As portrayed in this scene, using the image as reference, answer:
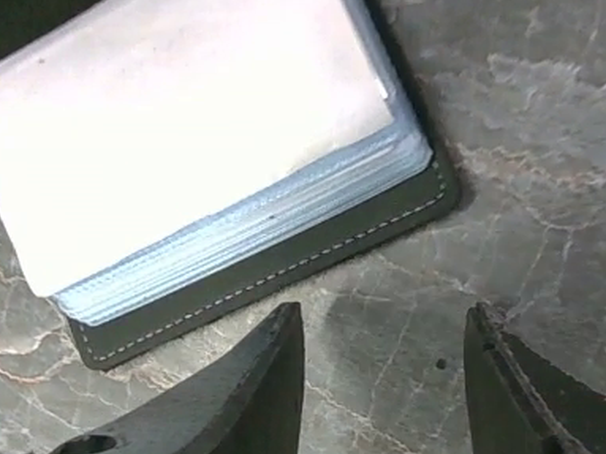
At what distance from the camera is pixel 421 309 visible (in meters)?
0.157

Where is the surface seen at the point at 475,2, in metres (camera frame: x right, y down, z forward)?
(0.039, -0.051, 0.152)

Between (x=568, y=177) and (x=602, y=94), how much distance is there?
0.77 inches

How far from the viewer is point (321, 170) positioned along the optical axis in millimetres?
145

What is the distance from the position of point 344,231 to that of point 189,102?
0.045m

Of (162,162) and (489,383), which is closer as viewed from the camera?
(489,383)

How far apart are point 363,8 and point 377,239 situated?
0.171ft

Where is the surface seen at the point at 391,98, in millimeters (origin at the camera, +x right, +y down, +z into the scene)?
(19, -26, 141)

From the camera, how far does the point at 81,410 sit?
0.617 ft

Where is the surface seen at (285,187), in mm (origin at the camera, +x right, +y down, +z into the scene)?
(-3, -8, 147)

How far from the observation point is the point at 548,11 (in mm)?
146

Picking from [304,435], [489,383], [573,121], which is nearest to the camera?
[489,383]

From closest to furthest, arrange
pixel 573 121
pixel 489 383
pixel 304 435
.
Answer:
pixel 489 383, pixel 573 121, pixel 304 435

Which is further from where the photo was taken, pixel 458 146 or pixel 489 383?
pixel 458 146

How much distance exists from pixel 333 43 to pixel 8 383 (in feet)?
0.423

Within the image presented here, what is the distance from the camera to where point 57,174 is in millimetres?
163

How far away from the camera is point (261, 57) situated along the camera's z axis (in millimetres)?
148

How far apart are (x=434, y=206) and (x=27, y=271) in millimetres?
93

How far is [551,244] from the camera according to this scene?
0.482ft

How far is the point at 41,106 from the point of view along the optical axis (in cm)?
16.7

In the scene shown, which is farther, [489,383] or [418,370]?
[418,370]

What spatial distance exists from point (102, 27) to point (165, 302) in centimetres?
6.6

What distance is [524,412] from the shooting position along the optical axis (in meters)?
0.084
